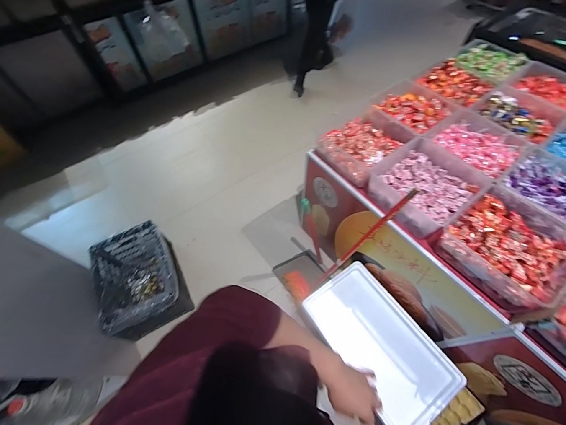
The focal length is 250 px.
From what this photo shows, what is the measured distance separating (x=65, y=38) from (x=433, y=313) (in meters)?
2.847

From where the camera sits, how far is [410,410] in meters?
0.964

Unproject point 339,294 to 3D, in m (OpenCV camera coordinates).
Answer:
(0.260, 0.378, 1.172)

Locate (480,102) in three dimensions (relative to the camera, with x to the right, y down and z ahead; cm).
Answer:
(87.7, -48.8, 112.9)

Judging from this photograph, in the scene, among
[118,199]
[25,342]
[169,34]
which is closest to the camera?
[25,342]

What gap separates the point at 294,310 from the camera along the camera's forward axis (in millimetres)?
1356

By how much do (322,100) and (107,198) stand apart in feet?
6.810

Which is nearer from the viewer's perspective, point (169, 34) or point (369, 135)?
point (369, 135)

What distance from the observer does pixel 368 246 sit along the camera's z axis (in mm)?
1107

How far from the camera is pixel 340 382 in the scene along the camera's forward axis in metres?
0.424

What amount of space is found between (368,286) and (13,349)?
157.1cm

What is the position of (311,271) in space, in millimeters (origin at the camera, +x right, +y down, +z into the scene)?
(162, 332, 1432)

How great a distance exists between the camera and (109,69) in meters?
2.135

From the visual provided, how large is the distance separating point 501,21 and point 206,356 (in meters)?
2.187

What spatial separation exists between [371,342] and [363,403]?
76.2cm

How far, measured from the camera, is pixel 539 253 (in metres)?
0.761

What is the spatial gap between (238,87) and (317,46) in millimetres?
872

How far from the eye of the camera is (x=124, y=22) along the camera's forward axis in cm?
191.9

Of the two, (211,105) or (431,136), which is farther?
(211,105)

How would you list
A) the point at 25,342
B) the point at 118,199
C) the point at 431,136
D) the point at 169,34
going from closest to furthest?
the point at 431,136 < the point at 25,342 < the point at 118,199 < the point at 169,34

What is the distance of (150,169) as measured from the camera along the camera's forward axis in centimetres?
181.2

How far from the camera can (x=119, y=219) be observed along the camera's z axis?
1633 mm
